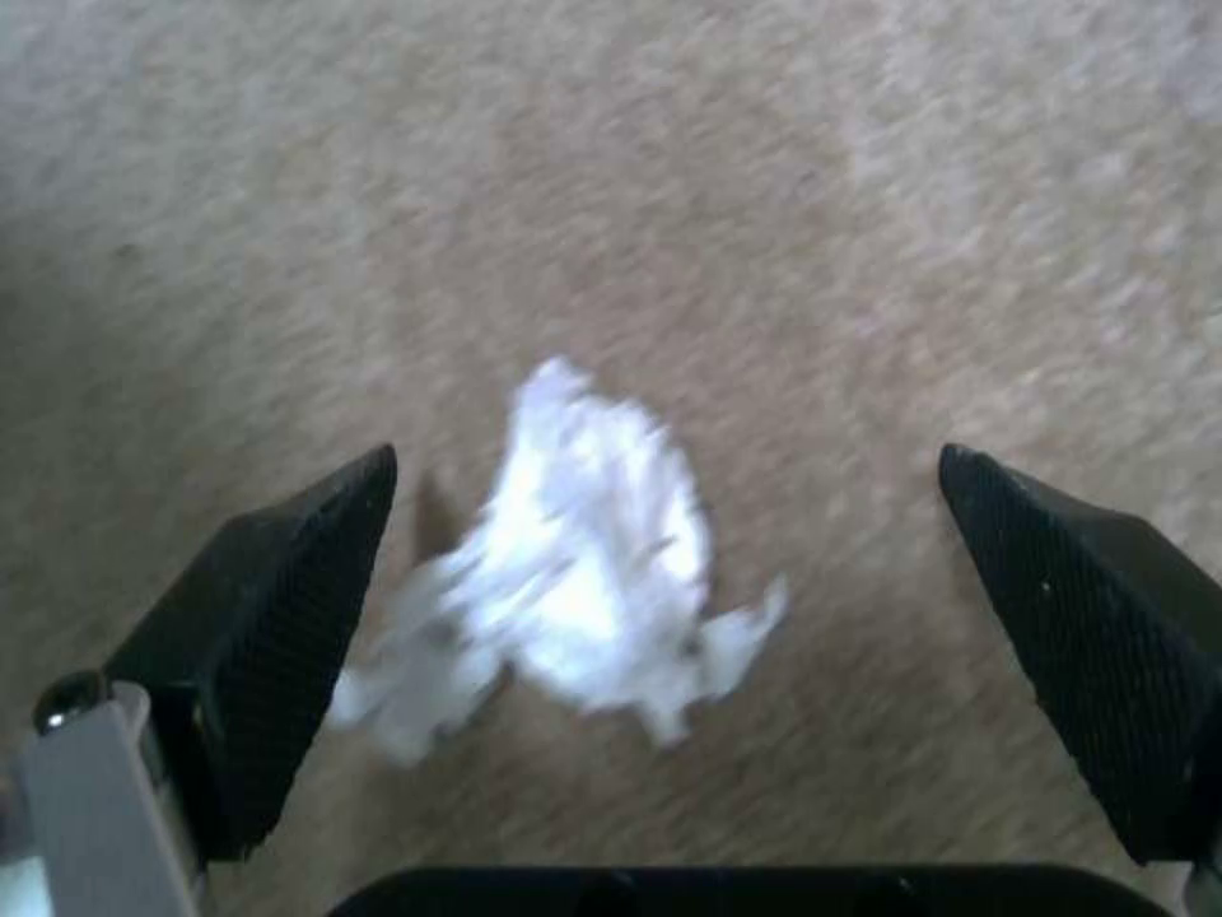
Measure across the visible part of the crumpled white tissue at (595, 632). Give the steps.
True size ≈ 5.7 cm
Edges: (455, 546), (706, 700)
Size in pixels = √((706 − 455)² + (700 − 546)²) = 294 px
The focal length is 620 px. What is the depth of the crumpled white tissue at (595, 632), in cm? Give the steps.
Depth = focal length × true size ÷ size in pixels = 620 × 5.7 ÷ 294 = 12.0 cm
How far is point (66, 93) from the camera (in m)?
0.16
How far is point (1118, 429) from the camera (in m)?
0.13
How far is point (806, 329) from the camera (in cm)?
13.6
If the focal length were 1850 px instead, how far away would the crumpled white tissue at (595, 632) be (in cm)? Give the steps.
Depth = focal length × true size ÷ size in pixels = 1850 × 5.7 ÷ 294 = 35.9 cm
